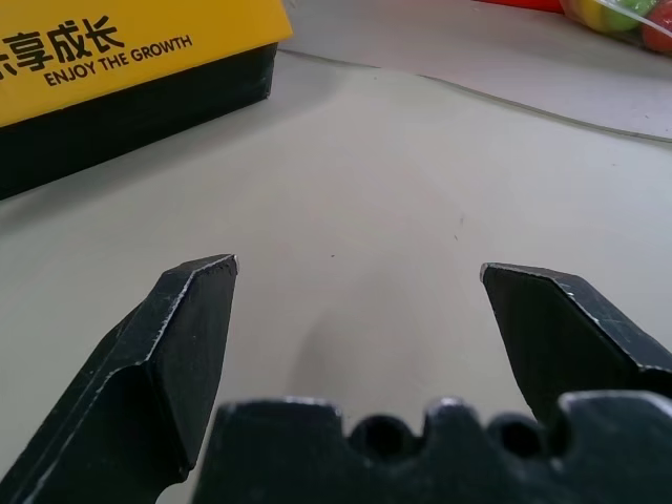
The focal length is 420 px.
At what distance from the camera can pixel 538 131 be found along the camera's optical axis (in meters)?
0.20

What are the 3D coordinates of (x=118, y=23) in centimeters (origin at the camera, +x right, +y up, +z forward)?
(-8.3, 8.9, 16.0)

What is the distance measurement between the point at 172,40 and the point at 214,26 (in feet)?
0.07

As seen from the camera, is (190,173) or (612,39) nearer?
(190,173)

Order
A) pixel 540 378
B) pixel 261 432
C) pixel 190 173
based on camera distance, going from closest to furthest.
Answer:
1. pixel 261 432
2. pixel 540 378
3. pixel 190 173

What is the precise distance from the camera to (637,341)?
61 mm

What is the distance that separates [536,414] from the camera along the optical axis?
0.08 m

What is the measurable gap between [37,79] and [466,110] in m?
0.19

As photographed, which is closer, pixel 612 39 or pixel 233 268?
pixel 233 268

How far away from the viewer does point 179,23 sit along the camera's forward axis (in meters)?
0.17

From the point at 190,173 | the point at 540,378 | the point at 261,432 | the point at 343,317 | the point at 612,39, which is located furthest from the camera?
the point at 612,39

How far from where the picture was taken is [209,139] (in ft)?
0.67

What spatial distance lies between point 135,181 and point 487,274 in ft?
0.50

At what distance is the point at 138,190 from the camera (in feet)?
0.58

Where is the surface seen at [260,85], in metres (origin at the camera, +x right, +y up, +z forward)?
(-0.037, 0.087, 0.217)

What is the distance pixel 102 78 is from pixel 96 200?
0.161 feet

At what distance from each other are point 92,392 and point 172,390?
0.01m

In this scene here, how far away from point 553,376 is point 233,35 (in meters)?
0.18

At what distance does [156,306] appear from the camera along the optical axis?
67mm

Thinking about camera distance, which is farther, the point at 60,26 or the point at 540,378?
the point at 60,26

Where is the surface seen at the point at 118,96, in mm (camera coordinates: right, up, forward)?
(-89, 65, 171)

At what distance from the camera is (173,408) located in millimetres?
62

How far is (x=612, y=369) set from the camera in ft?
0.20
